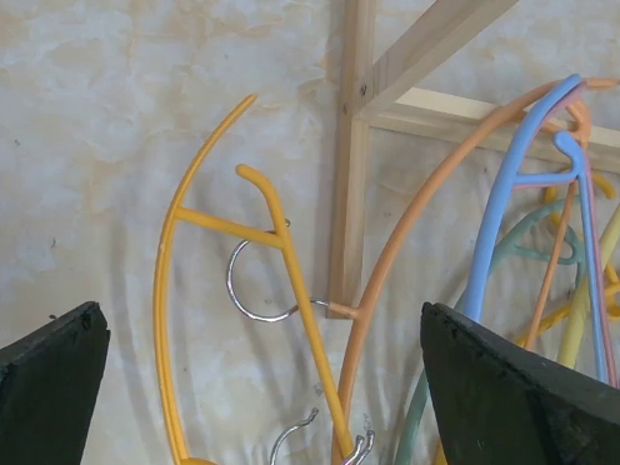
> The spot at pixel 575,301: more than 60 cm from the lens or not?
No.
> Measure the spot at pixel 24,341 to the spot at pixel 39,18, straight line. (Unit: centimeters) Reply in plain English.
About 27.1 cm, straight-line.
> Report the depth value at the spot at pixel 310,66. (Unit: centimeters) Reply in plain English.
Roughly 36.4 cm.
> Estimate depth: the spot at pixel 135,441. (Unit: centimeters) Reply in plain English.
Roughly 28.9 cm from the viewpoint.
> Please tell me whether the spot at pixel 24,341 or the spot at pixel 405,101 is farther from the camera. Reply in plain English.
The spot at pixel 405,101, I'd say.
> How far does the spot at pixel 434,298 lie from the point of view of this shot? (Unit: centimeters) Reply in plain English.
Depth: 36.8 cm.
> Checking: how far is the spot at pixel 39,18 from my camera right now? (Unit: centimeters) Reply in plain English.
30.7 cm.
